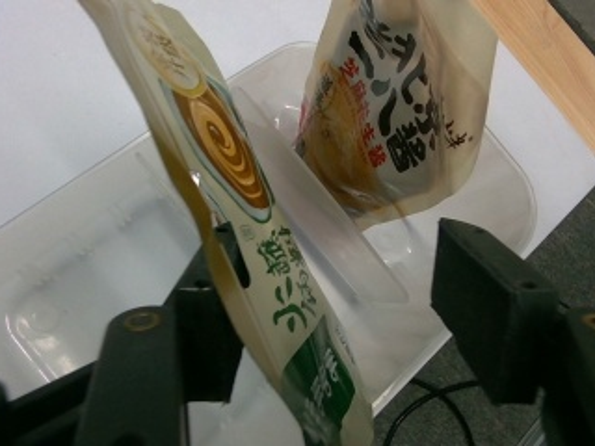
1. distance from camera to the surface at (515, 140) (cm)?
28.1 cm.
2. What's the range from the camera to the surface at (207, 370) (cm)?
7.4 cm.
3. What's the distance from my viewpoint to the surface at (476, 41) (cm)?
9.3 cm.
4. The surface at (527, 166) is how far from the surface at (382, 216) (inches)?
6.4 in.
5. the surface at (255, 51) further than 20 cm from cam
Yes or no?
Yes.
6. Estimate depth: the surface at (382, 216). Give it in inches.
7.1 in.
